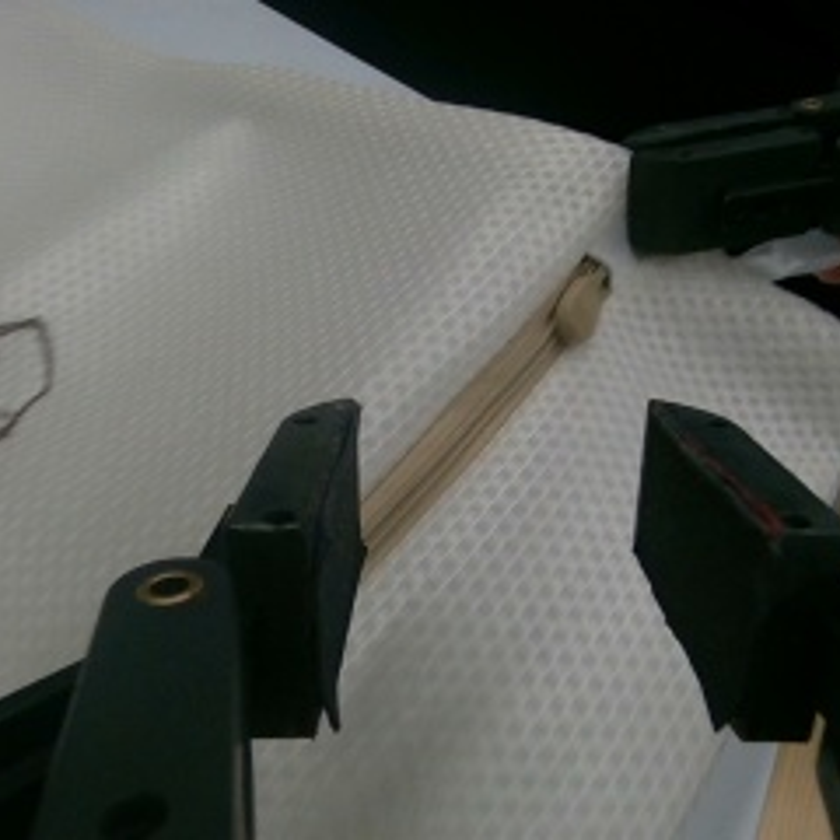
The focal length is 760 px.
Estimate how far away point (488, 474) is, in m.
0.157
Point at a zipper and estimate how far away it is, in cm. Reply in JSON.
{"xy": [474, 411], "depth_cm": 15.9}
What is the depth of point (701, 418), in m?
0.095
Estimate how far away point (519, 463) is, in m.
0.160
